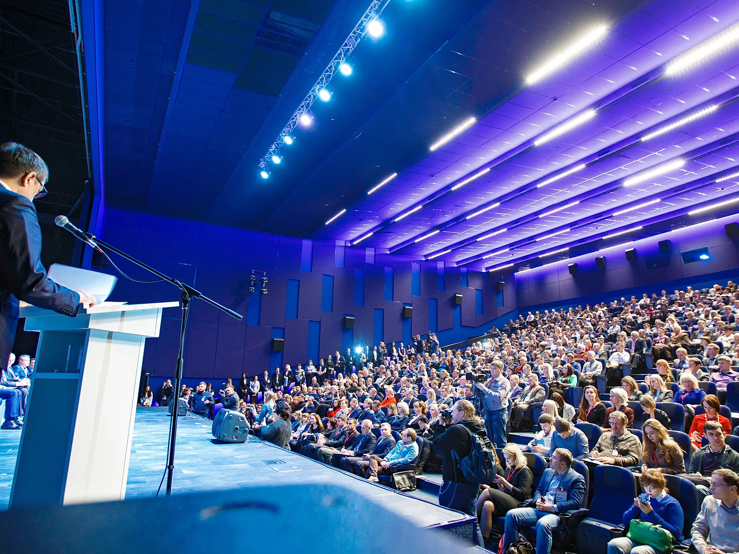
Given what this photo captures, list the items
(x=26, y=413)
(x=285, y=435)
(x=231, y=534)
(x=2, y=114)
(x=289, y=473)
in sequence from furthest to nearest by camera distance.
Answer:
(x=2, y=114)
(x=285, y=435)
(x=289, y=473)
(x=26, y=413)
(x=231, y=534)

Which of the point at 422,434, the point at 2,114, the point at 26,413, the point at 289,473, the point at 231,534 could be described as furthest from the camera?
the point at 2,114

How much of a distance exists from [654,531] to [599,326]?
9.74 metres

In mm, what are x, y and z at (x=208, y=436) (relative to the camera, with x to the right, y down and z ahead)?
(-2605, 2622, 7755)

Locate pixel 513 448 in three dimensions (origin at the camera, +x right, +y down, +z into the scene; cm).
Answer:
(138, 164, 433)

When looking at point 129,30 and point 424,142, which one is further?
point 424,142

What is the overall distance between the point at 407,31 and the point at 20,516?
24.0 ft

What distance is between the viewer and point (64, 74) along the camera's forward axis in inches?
356

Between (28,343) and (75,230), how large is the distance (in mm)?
12396

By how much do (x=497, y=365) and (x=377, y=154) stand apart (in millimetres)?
6056

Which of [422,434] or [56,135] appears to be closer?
[422,434]

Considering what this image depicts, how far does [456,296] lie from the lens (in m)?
19.3

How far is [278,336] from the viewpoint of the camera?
15562 millimetres

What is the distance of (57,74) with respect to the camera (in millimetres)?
8985

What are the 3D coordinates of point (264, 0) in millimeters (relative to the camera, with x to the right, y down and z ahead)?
(-1413, -3775, 6418)

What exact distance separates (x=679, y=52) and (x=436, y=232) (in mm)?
9102

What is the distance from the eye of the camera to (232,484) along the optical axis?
4.08 m

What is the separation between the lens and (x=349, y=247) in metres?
17.6

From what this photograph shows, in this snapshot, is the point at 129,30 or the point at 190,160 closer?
the point at 129,30

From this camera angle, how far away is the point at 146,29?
278 inches

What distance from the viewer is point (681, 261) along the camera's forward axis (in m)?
15.0

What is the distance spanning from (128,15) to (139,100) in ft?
7.31

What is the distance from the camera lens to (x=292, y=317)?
15.9 metres
